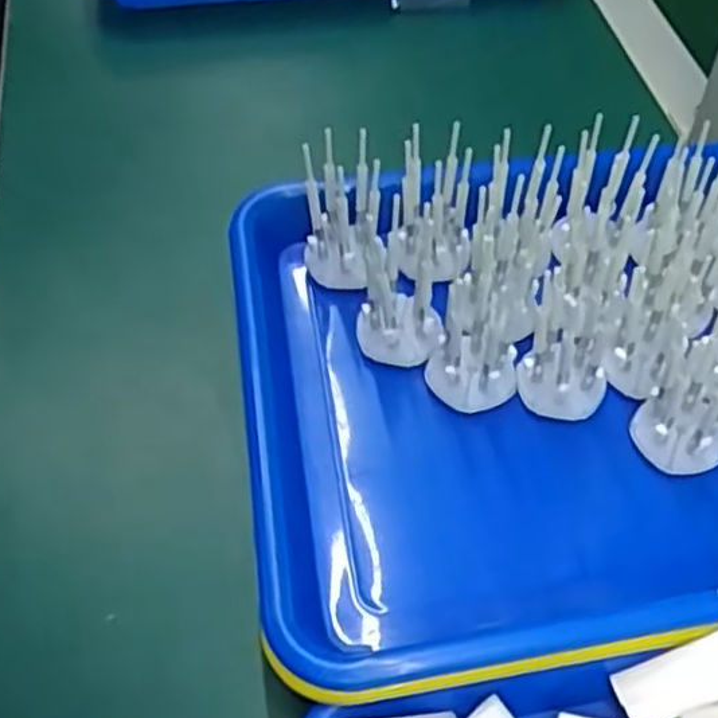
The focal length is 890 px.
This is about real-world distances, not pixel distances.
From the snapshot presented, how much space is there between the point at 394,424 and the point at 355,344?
0.143 ft

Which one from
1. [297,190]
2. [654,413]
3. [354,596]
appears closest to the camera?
[354,596]

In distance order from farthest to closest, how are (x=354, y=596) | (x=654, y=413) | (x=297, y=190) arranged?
(x=297, y=190), (x=654, y=413), (x=354, y=596)

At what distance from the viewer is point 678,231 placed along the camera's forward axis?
0.39 meters

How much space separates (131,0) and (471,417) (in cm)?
40.5

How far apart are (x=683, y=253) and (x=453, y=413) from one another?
0.13 meters

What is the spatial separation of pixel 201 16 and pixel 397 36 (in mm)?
131

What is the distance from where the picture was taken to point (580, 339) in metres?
0.38

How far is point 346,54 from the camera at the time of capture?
61.0cm

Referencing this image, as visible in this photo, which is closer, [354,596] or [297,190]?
[354,596]

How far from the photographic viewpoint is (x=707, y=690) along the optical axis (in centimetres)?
29.7

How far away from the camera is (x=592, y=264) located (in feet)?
1.28

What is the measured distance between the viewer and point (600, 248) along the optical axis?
1.282ft

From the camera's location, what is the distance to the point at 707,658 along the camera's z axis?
29.9cm

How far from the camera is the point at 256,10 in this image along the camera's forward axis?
1.992ft

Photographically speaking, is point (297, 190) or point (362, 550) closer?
point (362, 550)

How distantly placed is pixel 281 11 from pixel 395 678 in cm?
46.7

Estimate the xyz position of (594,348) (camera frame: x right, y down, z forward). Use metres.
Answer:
(0.104, -0.004, 0.382)

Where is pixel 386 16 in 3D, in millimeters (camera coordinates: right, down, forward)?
(21, -235, 617)

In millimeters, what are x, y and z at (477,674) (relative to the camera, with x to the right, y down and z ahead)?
(41, 106, 296)

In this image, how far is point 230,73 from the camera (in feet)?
1.98

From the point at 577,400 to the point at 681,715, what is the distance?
0.13 meters
